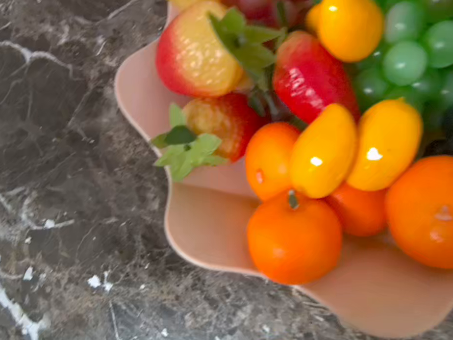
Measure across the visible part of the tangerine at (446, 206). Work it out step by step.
Physical size ≈ 4.2 cm
Edges: (446, 156), (446, 268)
Size in the image = 268 − 156 = 112 px
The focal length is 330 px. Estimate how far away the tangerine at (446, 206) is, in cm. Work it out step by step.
Distance = focal length × physical size ÷ size in the image = 330 × 4.2 ÷ 112 = 12.4 cm
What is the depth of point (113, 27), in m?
0.29
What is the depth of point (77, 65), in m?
0.29
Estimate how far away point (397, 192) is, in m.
0.14
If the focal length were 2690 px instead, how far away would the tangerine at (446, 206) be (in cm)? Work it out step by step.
Distance = focal length × physical size ÷ size in the image = 2690 × 4.2 ÷ 112 = 100.9 cm
